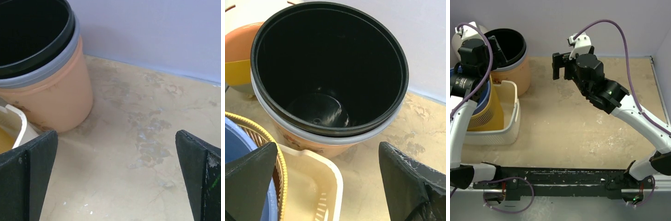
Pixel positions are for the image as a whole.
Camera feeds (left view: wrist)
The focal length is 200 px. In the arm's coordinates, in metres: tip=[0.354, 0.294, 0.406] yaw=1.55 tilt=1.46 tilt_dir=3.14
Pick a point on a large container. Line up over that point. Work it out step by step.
Large container: pixel (57, 96)
Where the gripper would land: (132, 206)
Offset right in the picture ~ -0.148 m
Offset up in the picture ~ 0.189 m
Picture right, in the arm's axes = (cos(yaw), sin(yaw)) = (cos(1.55), sin(1.55)) = (0.021, 1.000)
Picture up, in the arm's axes = (-sin(yaw), cos(yaw)) = (-1.000, 0.021)
Move = offset right * picture right + offset up * picture up = -0.148 * (0.021, 1.000) + 0.189 * (-1.000, 0.021) = (-0.192, -0.144) m
Target = tip + move = (0.354, 0.294) + (-0.192, -0.144) = (0.162, 0.150) m
Distance to move = sqrt((-0.192)**2 + (-0.144)**2) = 0.240 m
Already lined up (within 0.02 m)? 0.240 >= 0.02, so no
